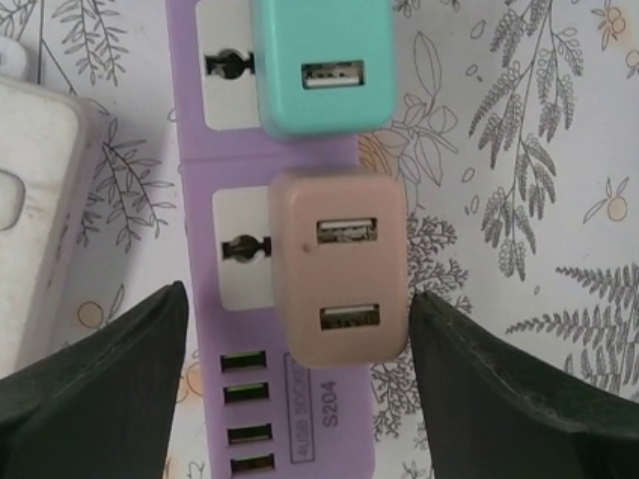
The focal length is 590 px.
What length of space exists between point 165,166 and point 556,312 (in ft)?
0.479

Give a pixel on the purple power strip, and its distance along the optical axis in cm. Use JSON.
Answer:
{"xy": [213, 161], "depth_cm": 15.4}

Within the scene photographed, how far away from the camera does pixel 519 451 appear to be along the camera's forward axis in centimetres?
7.5

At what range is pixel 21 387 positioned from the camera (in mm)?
83

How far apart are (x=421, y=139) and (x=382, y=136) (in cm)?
1.3

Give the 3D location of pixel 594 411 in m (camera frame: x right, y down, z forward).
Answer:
(0.034, 0.021, 0.075)

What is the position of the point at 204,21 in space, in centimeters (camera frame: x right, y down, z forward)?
(-3.0, -5.6, 15.0)

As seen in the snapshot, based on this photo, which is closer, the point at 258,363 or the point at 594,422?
the point at 594,422

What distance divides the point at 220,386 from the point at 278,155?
0.065m

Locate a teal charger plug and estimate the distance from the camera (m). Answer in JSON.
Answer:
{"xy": [323, 26], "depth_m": 0.113}

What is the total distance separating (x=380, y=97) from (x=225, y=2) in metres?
0.059

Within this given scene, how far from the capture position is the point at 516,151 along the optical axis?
0.204 m

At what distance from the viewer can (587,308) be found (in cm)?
21.7

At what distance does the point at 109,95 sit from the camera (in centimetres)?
17.9

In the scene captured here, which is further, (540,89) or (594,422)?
(540,89)

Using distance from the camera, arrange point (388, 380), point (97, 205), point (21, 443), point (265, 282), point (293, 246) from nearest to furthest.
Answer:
point (21, 443)
point (293, 246)
point (265, 282)
point (97, 205)
point (388, 380)

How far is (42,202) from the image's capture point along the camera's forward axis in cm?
15.1

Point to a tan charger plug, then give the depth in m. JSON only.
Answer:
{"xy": [339, 267], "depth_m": 0.121}

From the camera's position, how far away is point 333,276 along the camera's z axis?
4.77 inches

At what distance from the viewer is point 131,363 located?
102 millimetres
